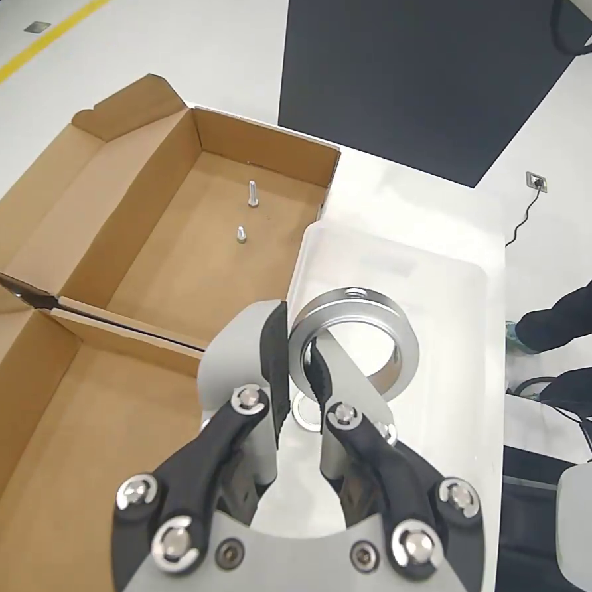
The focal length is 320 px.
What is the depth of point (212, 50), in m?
1.73
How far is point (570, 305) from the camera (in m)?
0.96
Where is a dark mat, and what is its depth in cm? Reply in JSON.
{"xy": [433, 71], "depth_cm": 83.1}
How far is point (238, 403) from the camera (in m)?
0.09
